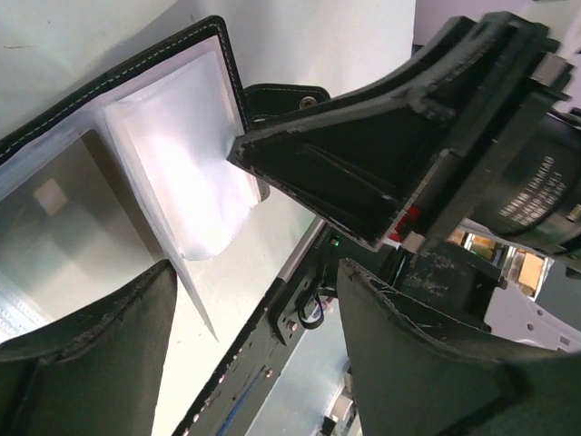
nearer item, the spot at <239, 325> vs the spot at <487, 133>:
The spot at <487, 133>.
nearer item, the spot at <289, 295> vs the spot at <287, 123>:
The spot at <287, 123>.
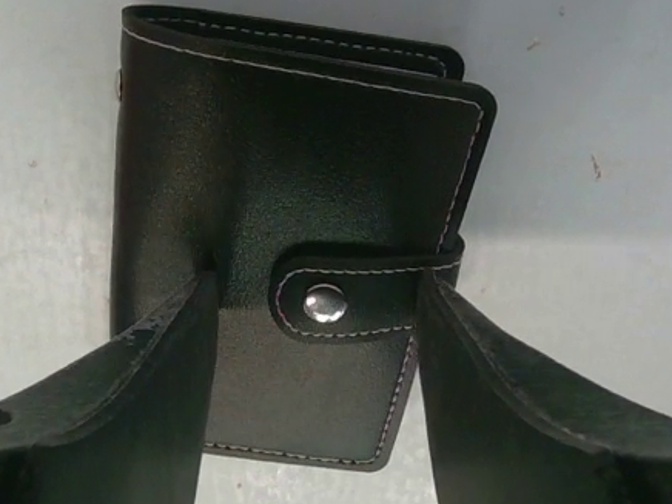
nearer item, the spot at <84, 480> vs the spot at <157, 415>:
The spot at <84, 480>.
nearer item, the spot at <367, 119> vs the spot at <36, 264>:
The spot at <367, 119>.
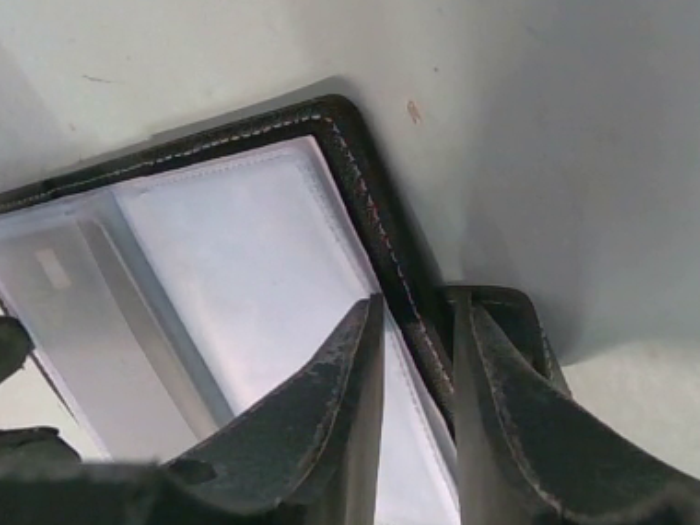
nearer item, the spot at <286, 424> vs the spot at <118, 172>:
The spot at <286, 424>.
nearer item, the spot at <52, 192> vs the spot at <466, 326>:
The spot at <466, 326>.
